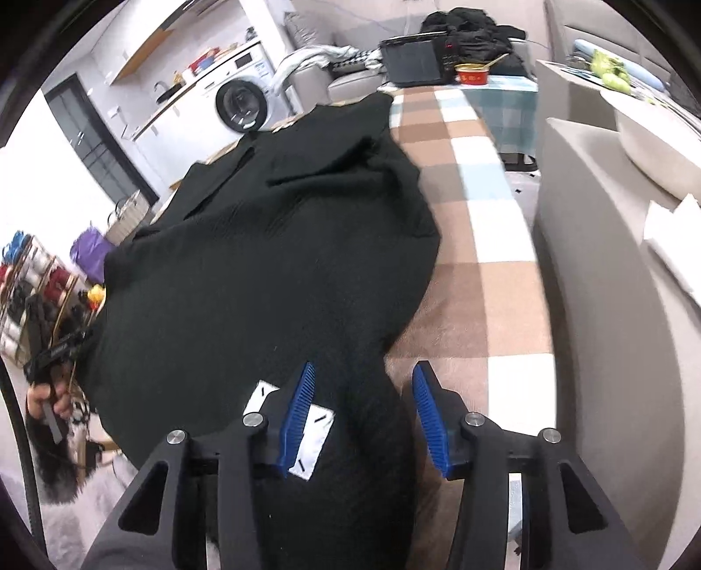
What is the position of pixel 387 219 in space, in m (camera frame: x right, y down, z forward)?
(0.020, -0.064, 0.199)

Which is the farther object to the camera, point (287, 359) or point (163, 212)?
point (163, 212)

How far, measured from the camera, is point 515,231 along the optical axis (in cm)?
17.1

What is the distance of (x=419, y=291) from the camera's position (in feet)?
0.54

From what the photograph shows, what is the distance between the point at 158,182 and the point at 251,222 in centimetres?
322.1

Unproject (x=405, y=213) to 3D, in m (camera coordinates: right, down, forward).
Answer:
(0.033, -0.067, 0.193)

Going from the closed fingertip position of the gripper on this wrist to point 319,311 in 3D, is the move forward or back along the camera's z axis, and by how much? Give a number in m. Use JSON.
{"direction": "forward", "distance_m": 0.043}

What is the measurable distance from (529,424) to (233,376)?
0.604 feet

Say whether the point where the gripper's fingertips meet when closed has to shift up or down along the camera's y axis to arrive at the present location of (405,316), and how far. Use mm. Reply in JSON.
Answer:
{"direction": "up", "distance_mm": 28}

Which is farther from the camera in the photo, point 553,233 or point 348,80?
point 348,80

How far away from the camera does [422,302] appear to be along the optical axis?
0.16m

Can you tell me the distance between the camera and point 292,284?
0.626 ft

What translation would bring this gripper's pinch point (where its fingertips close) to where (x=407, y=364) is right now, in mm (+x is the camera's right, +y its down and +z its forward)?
(25, -2, 15)

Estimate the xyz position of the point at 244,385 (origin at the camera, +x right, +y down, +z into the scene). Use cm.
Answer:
(-7.8, 5.6, 16.1)

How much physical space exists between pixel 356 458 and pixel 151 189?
3.37m

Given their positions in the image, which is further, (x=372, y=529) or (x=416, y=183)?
(x=416, y=183)

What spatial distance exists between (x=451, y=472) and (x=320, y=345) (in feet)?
0.37

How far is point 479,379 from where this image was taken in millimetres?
128

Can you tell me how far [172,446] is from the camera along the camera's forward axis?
5.7cm

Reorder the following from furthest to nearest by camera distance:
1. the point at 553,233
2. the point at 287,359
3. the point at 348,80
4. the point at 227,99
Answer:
1. the point at 227,99
2. the point at 348,80
3. the point at 553,233
4. the point at 287,359

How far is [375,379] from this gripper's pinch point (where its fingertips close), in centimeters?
1.2

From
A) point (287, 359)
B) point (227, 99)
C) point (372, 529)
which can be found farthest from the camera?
point (227, 99)

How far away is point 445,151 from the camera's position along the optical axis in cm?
25.3

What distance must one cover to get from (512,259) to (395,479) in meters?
0.15

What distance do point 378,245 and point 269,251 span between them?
0.314 ft

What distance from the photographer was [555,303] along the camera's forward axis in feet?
0.68

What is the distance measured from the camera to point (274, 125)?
1.759 ft
